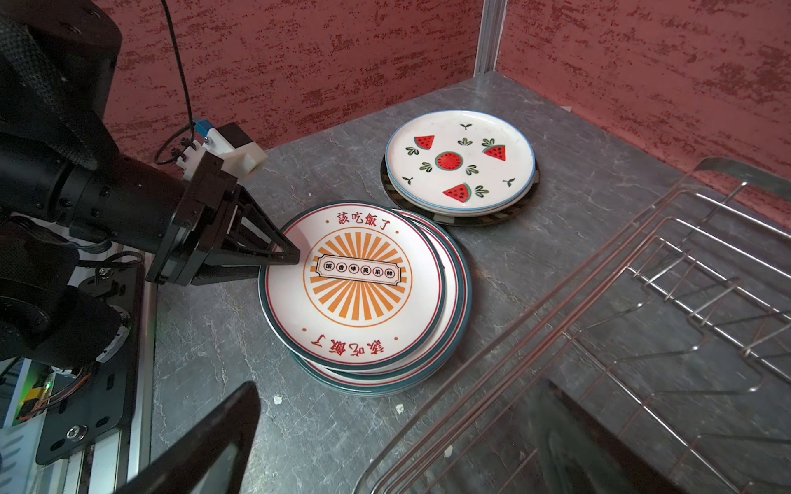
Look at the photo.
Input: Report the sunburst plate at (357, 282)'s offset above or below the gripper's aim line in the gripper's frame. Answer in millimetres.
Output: Down 81 mm.
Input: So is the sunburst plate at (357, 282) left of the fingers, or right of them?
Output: Left.
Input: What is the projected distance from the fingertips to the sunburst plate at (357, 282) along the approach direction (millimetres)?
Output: Approximately 180 mm.
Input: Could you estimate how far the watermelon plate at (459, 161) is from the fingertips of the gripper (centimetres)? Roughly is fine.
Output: Approximately 36 cm.
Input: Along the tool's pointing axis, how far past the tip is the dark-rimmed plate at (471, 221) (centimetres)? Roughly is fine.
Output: Approximately 25 cm.
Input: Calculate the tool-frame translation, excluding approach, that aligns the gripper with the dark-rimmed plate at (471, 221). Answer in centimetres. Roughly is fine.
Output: Right 10 cm, down 5 cm.
